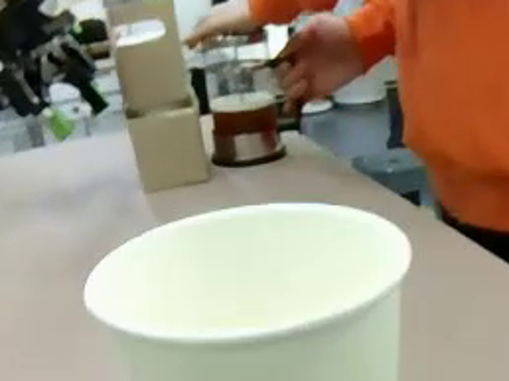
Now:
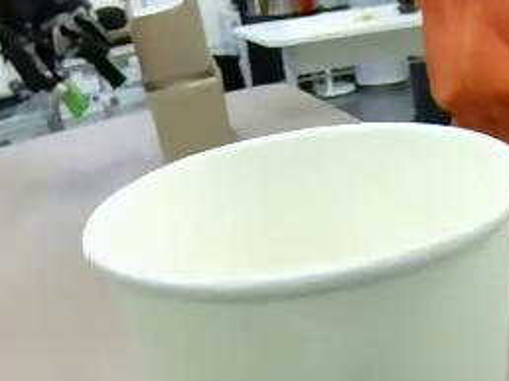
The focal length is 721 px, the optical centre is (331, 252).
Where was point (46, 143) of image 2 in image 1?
[28, 158]
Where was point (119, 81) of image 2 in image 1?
[101, 107]
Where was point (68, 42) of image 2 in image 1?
[54, 69]
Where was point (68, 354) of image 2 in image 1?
[51, 367]
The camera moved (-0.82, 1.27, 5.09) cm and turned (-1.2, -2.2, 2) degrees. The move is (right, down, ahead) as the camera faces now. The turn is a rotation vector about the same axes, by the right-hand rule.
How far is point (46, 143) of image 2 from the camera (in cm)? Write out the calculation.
In image 1: (28, 158)
Lens distortion: too large to triangulate
Depth ≈ 104.2 cm
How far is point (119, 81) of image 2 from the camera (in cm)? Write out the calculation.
In image 1: (101, 107)
Lens distortion: too large to triangulate
Depth ≈ 79.3 cm
